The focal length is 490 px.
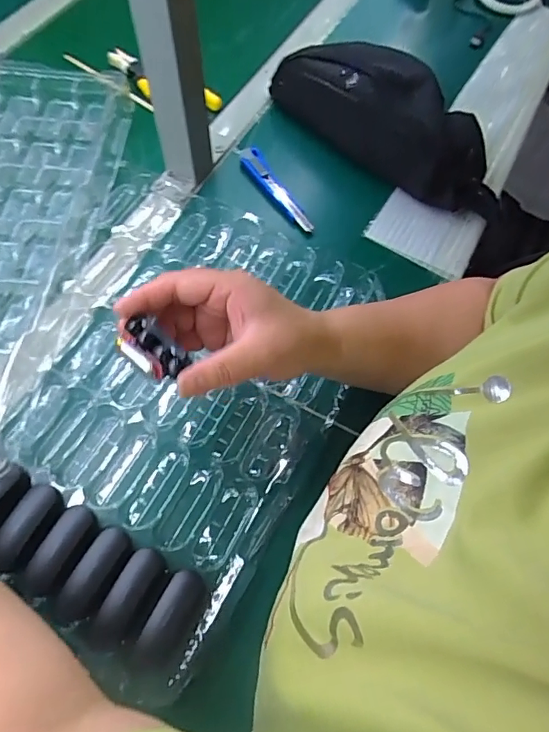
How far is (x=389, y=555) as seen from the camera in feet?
0.868

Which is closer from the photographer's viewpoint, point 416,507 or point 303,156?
point 416,507

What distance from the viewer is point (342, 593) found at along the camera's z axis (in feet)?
0.751

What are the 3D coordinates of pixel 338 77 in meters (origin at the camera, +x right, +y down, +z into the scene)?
(0.068, -0.306, 0.525)

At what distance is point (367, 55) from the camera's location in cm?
55.3

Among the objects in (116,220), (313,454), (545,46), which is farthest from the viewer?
(545,46)

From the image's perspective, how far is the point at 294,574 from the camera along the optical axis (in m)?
0.286

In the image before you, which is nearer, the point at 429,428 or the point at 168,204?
the point at 429,428

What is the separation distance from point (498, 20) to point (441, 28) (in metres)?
0.090

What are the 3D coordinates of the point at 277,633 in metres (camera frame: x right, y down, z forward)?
(0.002, 0.144, 0.265)

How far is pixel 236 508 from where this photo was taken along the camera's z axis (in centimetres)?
40.7

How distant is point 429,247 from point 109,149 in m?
0.356

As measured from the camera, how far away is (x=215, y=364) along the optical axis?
30.5 cm

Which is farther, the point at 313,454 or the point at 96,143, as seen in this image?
the point at 96,143

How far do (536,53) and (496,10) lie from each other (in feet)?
0.310

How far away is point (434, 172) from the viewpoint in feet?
1.722

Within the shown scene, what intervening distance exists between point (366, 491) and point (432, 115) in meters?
0.421

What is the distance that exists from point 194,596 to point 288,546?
0.280ft

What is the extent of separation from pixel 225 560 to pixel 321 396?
16.0 centimetres

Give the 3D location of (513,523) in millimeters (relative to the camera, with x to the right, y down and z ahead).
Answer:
(104, 69, 216)

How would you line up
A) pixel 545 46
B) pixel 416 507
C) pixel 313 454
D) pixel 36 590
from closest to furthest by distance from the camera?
1. pixel 416 507
2. pixel 36 590
3. pixel 313 454
4. pixel 545 46

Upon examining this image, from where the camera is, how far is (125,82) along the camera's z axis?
592mm

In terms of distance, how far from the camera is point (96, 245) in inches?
19.96
